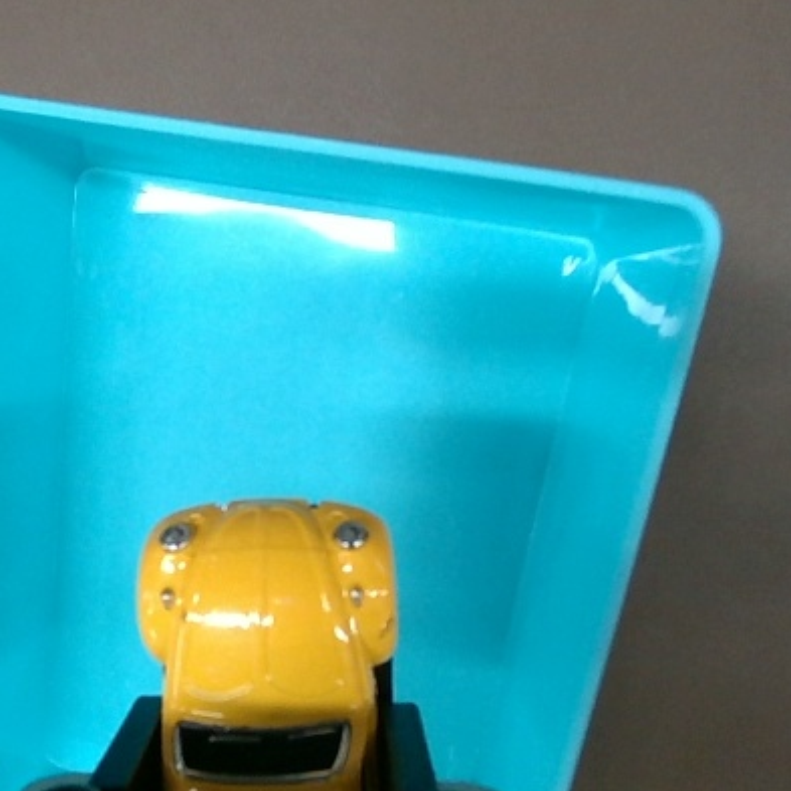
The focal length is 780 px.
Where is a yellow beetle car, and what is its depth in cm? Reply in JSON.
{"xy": [266, 594], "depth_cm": 13.6}
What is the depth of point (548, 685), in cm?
30.3
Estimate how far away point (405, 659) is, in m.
0.37
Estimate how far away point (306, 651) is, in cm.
13.5
